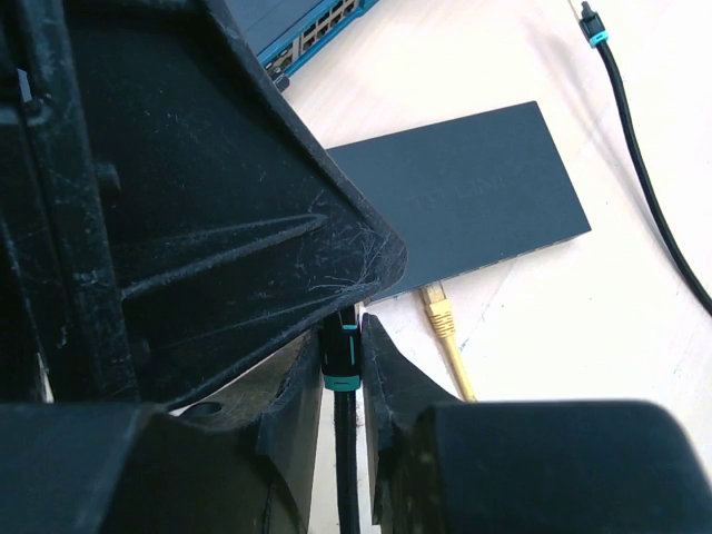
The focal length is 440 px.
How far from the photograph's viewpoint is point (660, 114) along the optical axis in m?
0.350

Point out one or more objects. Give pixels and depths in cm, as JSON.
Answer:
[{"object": "box", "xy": [468, 188], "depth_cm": 28.0}, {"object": "blue-edged switch", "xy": [322, 21], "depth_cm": 28.6}]

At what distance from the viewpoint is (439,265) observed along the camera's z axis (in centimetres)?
26.6

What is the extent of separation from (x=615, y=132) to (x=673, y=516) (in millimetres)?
379

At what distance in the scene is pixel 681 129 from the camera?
0.350 metres

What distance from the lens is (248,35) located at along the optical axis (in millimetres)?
258

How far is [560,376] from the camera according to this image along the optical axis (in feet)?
0.944

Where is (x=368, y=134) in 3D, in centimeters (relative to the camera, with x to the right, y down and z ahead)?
(0.7, -9.4, 30.4)

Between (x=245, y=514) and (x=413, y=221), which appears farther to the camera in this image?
(x=413, y=221)

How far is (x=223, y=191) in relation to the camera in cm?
7.6

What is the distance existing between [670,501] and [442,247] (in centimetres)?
24.3

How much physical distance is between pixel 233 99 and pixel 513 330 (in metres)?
0.258

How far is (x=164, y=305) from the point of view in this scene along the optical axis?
74 mm

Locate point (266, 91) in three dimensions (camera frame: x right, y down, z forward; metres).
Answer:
(-0.016, -0.030, 0.074)

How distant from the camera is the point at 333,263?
0.100 metres

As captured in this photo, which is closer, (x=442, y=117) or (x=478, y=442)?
(x=478, y=442)

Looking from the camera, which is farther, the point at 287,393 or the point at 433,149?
the point at 433,149
